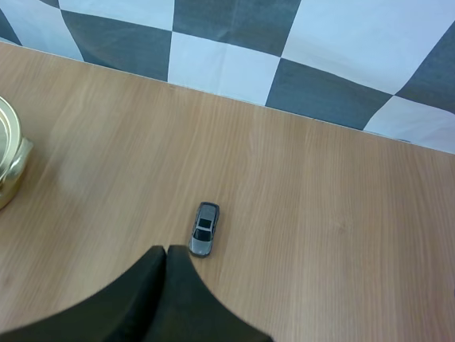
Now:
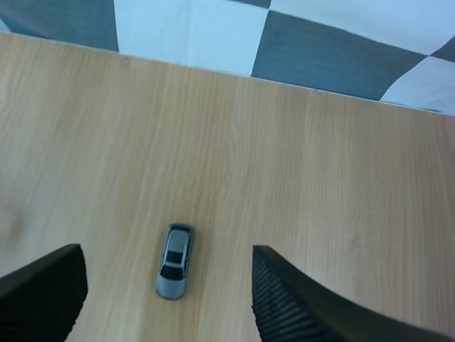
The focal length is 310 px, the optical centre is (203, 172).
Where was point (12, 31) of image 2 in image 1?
[87, 62]
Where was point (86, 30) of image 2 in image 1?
[146, 64]
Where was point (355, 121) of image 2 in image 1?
[343, 143]
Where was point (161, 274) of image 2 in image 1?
[194, 236]
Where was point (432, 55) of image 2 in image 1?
[396, 95]
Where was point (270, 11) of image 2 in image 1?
[281, 59]
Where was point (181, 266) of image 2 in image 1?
[210, 230]
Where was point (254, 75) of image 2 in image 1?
[267, 105]
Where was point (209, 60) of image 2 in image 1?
[234, 92]
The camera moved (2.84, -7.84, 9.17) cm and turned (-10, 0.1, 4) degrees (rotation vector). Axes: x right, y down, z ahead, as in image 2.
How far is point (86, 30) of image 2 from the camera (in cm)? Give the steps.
In image 1: (146, 64)
Lens distortion: small
With the camera's turn undone = (146, 64) rotated by (10, -0.1, -4) degrees = (131, 3)
Disparity in x = 131 - 86 = 45 px
Pixels from centre = 131 - 203 = -72 px
Depth = (focal length * move right - pixels from centre * move ahead) / disparity = (310 * 2.84 - (-72) * 9.17) / 45 = (880.4 - (-660.24)) / 45 = 1540.64 / 45 = 34.2 cm
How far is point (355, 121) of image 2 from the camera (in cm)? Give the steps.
In image 1: (343, 143)
Lens distortion: small
With the camera's turn undone = (343, 143) rotated by (10, -0.1, -4) degrees = (343, 77)
Disparity in y = 77 - 121 = -44 px
Pixels from centre = 77 - 172 = -95 px
Depth = (focal length * move down - pixels from centre * move ahead) / disparity = (310 * (-7.84) - (-95) * 9.17) / (-44) = (-2430.4 - (-871.15)) / (-44) = -1559.25 / (-44) = 35.4 cm
